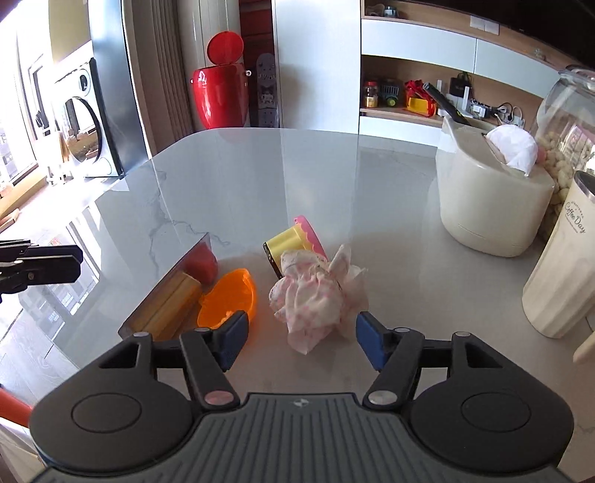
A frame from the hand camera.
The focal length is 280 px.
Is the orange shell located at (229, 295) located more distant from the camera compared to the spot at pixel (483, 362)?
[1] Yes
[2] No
1
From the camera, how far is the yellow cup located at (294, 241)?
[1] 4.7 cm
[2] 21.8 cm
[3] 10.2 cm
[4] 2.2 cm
2
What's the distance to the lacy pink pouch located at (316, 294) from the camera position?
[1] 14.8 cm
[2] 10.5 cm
1
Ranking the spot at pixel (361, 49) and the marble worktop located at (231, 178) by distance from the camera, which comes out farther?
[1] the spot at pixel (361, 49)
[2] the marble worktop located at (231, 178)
1
